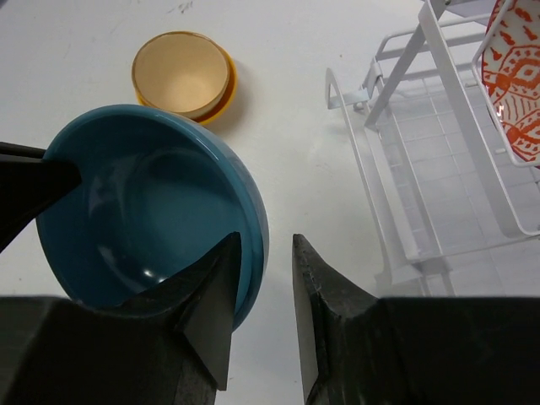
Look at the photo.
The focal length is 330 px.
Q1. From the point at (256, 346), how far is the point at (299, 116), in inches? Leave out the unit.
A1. 11.6

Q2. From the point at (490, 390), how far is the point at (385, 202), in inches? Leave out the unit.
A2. 15.8

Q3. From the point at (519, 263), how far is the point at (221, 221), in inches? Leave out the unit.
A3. 14.4

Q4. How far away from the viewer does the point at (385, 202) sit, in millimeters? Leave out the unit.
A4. 412

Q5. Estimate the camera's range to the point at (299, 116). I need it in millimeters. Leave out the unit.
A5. 450

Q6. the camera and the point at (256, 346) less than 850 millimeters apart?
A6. Yes.

